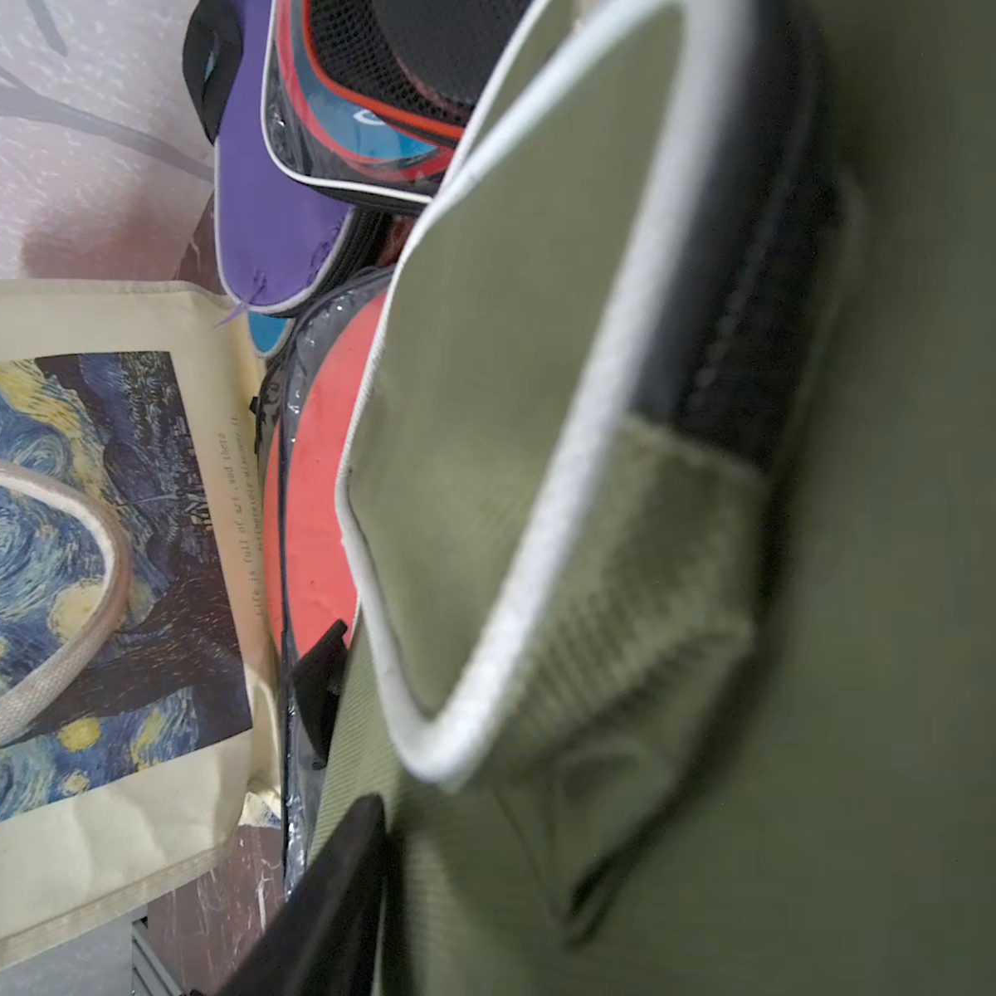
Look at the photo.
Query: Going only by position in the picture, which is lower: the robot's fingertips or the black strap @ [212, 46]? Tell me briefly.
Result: In the picture, the robot's fingertips appear lower than the black strap @ [212, 46].
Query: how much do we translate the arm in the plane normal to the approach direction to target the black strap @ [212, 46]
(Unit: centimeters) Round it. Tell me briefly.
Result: Translate 17 centimetres to the left and 16 centimetres up.
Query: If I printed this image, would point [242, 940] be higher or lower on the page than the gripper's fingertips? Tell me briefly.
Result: In the image, point [242, 940] appears lower than the gripper's fingertips.
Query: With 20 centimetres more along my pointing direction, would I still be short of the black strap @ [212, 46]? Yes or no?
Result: yes
